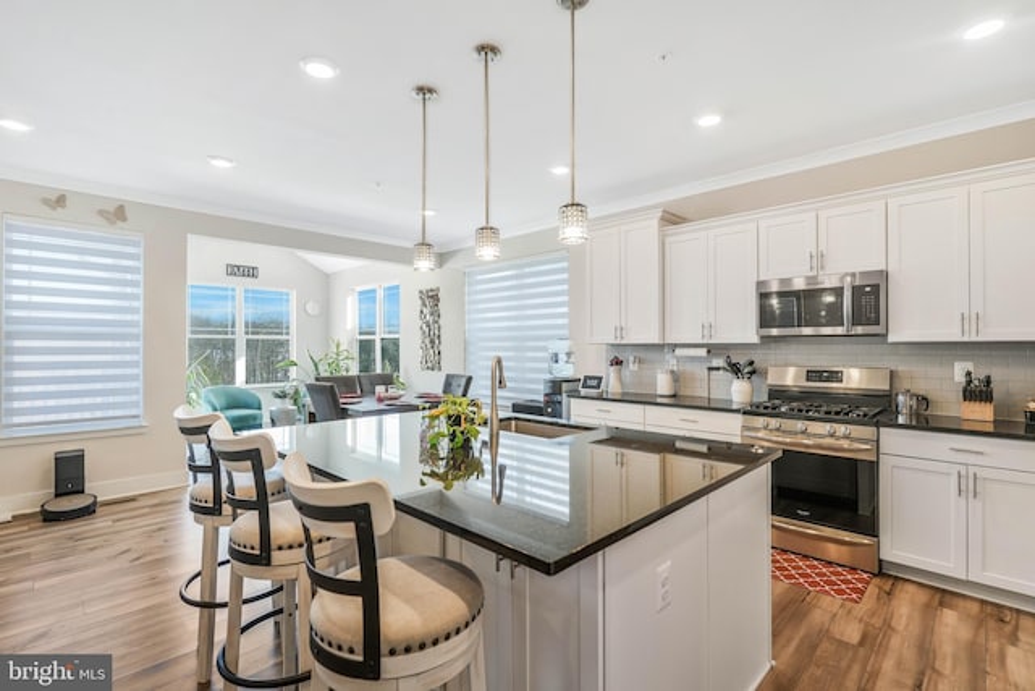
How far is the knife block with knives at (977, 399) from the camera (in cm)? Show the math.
Opposite edges: (972, 371), (972, 421)
Physical size ≈ 29.4 cm
Size in pixels = 421 - 371 = 50 px
Focal length ≈ 500 px
Depth = focal length × physical size / size in pixels = 500 × 29.4 / 50 = 294.0 cm
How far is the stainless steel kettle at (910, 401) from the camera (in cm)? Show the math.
Opposite edges: (895, 403), (930, 403)
Physical size ≈ 22.2 cm
Size in pixels = 930 - 895 = 35 px
Depth = focal length × physical size / size in pixels = 500 × 22.2 / 35 = 317.1 cm
